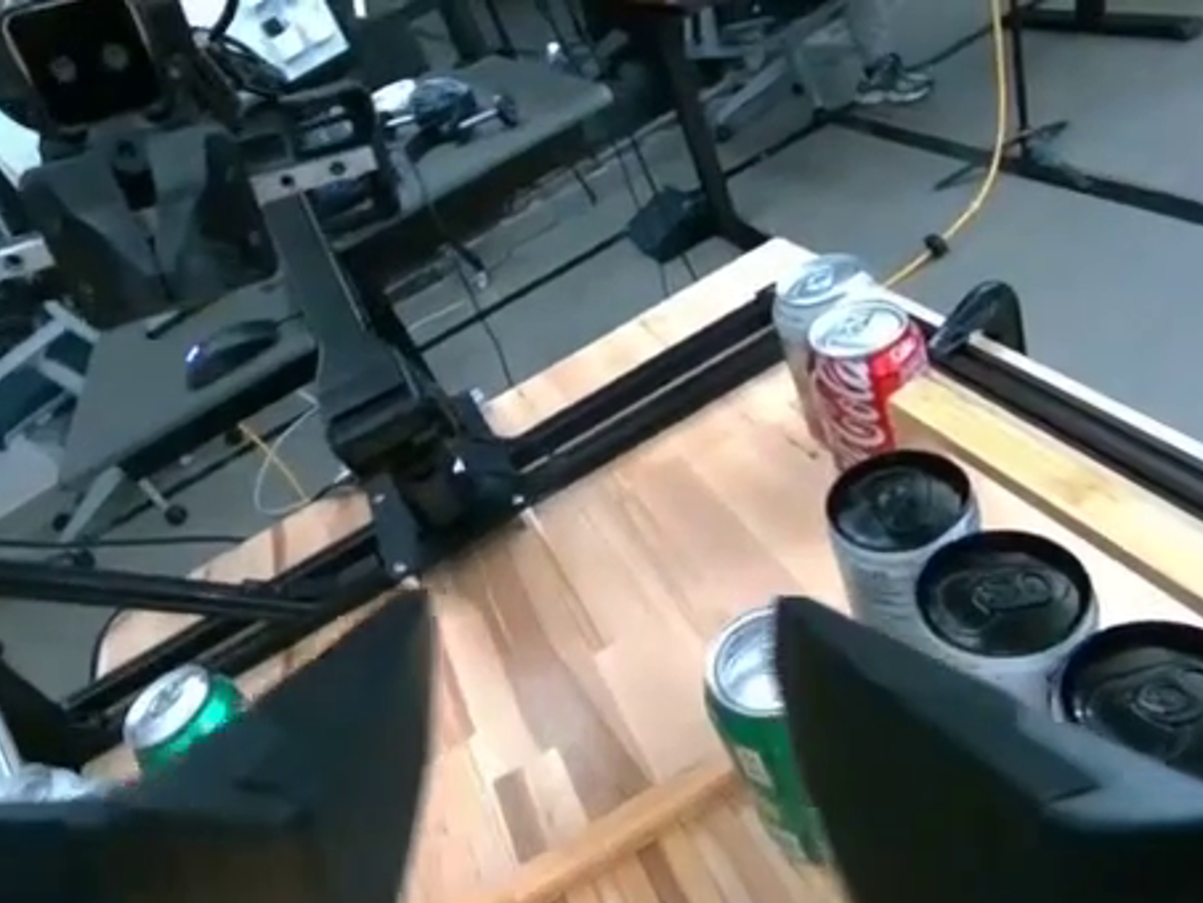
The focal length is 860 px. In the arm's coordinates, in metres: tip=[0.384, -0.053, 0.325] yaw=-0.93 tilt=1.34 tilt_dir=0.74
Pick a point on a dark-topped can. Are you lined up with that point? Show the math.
Dark-topped can: at (1169, 689)
Where the gripper would land if lowered vertically: below the picture
Gap right in the picture ≈ 0.108 m
Gap up in the picture ≈ 0.084 m
Picture right, in the arm's axes = (cos(yaw), sin(yaw)) = (cos(-0.93), sin(-0.93)) = (0.598, -0.802)
Picture up, in the arm's axes = (-sin(yaw), cos(yaw)) = (0.802, 0.598)
Move = gap right · picture right + gap up · picture up = 0.108 · (0.598, -0.802) + 0.084 · (0.802, 0.598) = (0.132, -0.036) m
Goal = tip + move = (0.384, -0.053) + (0.132, -0.036) = (0.516, -0.089) m
Distance to move = √(0.132² + (-0.036)²) = 0.137 m
Lined up (within 0.02 m)? 0.137 ≥ 0.02, so no
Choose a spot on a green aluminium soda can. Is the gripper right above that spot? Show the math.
Green aluminium soda can: at (184, 707)
Where the gripper would land if lowered vertically: below the picture
Gap right in the picture ≈ -0.318 m
Gap up in the picture ≈ 0.240 m
Picture right, in the arm's axes = (cos(yaw), sin(yaw)) = (cos(-0.93), sin(-0.93)) = (0.598, -0.802)
Picture up, in the arm's axes = (-sin(yaw), cos(yaw)) = (0.802, 0.598)
Move = gap right · picture right + gap up · picture up = -0.318 · (0.598, -0.802) + 0.240 · (0.802, 0.598) = (0.002, 0.399) m
Goal = tip + move = (0.384, -0.053) + (0.002, 0.399) = (0.386, 0.346) m
Distance to move = √(0.002² + 0.399²) = 0.399 m
Lined up (within 0.02 m)? 0.399 ≥ 0.02, so no
